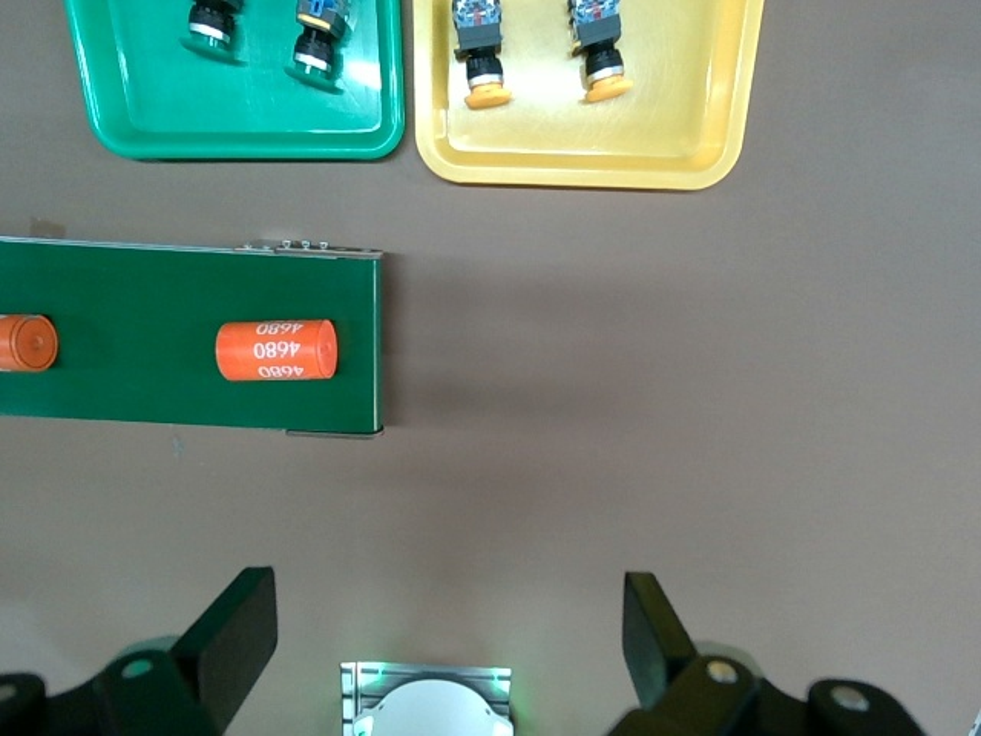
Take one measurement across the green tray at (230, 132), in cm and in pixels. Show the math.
Physical size ≈ 25.2 cm
Edges: (80, 79), (402, 79)
Size in the image = 402 − 80 = 322 px
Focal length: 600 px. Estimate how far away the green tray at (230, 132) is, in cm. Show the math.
Depth = focal length × physical size ÷ size in the image = 600 × 25.2 ÷ 322 = 47.0 cm
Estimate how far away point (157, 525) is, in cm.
62.1
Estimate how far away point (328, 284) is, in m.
0.472
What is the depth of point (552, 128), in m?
0.499
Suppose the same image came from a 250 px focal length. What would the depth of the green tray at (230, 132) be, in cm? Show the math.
Depth = focal length × physical size ÷ size in the image = 250 × 25.2 ÷ 322 = 19.6 cm
